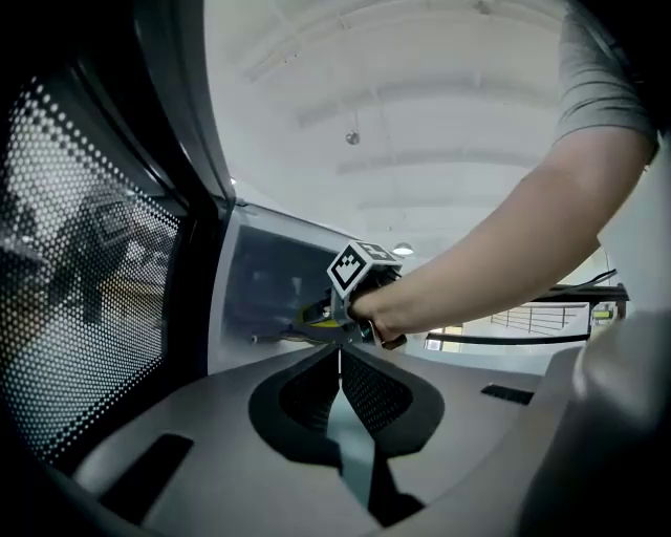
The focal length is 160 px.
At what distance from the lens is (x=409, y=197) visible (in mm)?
3704

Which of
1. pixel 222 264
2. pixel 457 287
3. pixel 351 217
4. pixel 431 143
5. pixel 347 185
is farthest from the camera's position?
pixel 351 217

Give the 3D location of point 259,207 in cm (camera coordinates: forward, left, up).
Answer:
(18.8, 10.1, 7.9)

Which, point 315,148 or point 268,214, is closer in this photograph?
point 268,214

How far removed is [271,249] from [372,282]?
15.2 centimetres

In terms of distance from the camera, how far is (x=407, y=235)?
17.189 feet

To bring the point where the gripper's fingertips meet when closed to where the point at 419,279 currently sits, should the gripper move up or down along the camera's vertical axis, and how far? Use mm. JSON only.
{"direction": "up", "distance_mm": 42}

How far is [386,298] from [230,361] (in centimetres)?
22.5

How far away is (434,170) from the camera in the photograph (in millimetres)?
2769

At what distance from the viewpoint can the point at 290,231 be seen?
212mm

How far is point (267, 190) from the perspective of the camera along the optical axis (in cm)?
198.9

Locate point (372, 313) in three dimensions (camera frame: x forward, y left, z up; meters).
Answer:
(0.185, -0.043, -0.054)

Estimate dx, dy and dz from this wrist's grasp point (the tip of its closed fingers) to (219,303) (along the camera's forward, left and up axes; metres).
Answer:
(0.055, 0.150, 0.010)

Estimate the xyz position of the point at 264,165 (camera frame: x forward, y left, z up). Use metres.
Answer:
(1.826, 0.976, 1.396)

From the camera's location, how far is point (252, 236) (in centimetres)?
19.7

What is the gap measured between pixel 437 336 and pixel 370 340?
0.54m

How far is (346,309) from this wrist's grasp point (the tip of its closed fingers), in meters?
0.09

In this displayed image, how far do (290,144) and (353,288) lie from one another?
112.53 inches

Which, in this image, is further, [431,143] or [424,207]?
[424,207]

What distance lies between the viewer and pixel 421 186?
10.672 ft

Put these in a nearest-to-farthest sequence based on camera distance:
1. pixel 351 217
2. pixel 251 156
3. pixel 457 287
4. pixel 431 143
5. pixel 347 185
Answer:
pixel 457 287 < pixel 251 156 < pixel 431 143 < pixel 347 185 < pixel 351 217

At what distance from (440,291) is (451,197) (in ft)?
15.11

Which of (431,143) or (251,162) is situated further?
(431,143)

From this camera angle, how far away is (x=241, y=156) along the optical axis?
4.973ft

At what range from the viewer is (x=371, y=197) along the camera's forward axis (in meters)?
3.96

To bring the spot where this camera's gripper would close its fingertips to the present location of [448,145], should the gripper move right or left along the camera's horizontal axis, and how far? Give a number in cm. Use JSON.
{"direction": "right", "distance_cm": 206.7}

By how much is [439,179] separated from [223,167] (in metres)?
4.21
